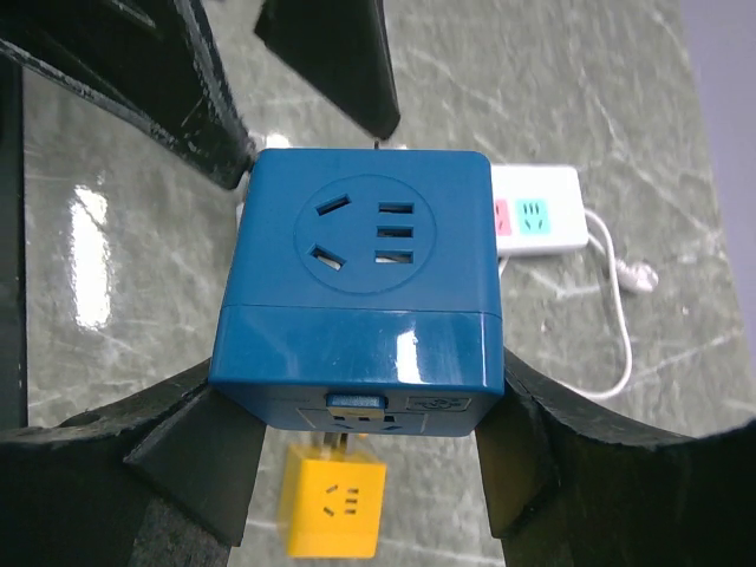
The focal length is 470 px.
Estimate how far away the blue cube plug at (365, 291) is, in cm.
9.8
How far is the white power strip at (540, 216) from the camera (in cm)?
42.8
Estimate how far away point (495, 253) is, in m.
0.10
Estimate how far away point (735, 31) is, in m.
0.55
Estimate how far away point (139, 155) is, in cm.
34.4
